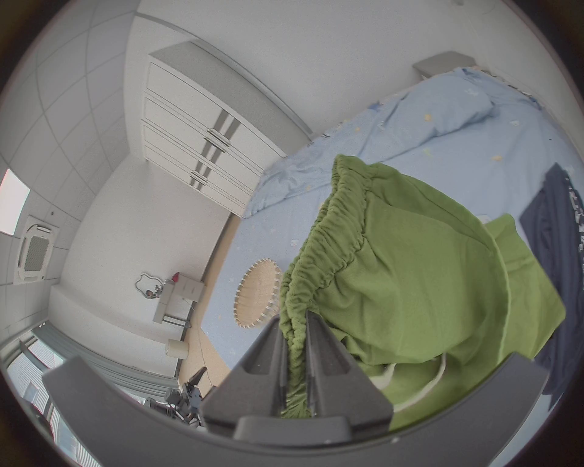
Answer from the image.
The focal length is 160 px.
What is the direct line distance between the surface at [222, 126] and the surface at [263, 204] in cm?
80.4 cm
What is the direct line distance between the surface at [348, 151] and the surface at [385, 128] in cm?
17.8 cm
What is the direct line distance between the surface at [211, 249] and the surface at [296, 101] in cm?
297.8 cm
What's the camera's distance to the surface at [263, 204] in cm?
107.7 cm
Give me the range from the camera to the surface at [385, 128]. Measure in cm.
48.1 cm
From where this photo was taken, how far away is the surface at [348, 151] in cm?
59.4 cm
